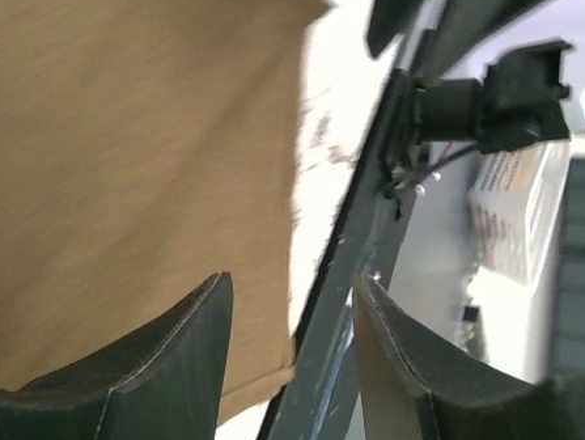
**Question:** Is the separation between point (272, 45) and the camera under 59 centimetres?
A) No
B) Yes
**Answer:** B) Yes

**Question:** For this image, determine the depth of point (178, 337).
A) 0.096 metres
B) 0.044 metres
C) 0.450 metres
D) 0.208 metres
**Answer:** A) 0.096 metres

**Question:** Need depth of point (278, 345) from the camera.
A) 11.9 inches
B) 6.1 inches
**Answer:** A) 11.9 inches

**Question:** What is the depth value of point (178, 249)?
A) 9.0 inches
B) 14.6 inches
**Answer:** A) 9.0 inches

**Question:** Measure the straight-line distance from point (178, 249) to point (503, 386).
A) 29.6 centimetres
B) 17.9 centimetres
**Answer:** B) 17.9 centimetres

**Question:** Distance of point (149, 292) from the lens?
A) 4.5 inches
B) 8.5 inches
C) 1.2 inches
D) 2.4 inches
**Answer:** B) 8.5 inches

